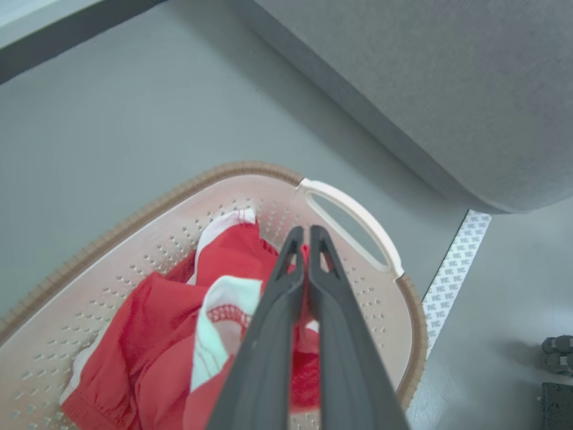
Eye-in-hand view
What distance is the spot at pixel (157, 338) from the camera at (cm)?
~22.6 centimeters
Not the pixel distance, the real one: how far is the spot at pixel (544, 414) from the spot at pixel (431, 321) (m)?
~0.183 meters
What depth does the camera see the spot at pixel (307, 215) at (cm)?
~24.4 centimeters
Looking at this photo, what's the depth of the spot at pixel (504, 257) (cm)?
~43.4 centimeters
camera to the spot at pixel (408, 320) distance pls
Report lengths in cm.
~20.9 centimeters
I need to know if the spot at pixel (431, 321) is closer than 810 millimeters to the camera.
yes
